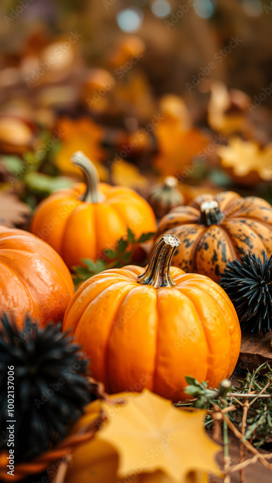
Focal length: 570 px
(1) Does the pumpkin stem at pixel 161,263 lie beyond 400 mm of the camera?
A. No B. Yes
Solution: A. No
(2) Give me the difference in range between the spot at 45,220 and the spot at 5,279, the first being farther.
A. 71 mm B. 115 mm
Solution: B. 115 mm
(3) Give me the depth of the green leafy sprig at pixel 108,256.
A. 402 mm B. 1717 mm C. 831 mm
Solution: A. 402 mm
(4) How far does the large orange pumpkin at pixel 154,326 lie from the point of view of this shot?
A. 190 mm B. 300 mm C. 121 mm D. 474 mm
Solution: B. 300 mm
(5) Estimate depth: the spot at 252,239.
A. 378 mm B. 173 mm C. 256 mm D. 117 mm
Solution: A. 378 mm
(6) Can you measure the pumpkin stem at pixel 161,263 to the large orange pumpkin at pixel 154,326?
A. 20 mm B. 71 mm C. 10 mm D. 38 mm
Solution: D. 38 mm
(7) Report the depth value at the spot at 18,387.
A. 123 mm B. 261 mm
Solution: B. 261 mm
